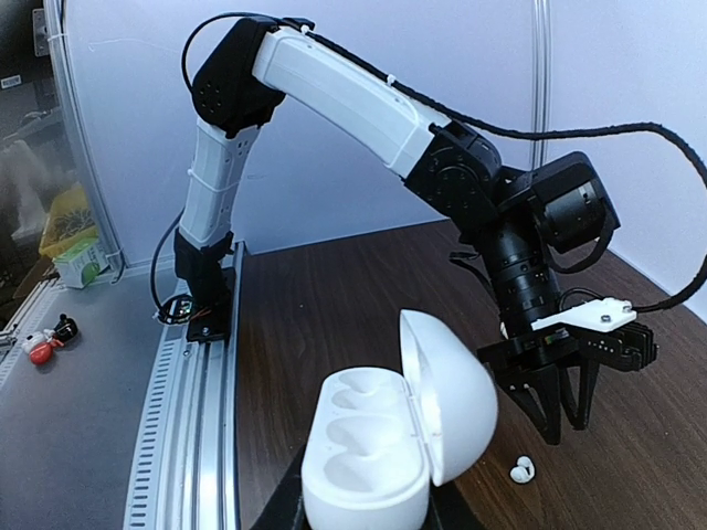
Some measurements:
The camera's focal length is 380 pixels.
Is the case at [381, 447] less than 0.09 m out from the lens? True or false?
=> True.
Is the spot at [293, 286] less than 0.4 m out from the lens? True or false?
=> False.
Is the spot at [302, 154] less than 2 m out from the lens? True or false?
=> True.
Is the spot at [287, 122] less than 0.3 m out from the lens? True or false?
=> False.
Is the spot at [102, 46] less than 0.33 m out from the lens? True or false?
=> False.
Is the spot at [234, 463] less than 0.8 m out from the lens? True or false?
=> True.
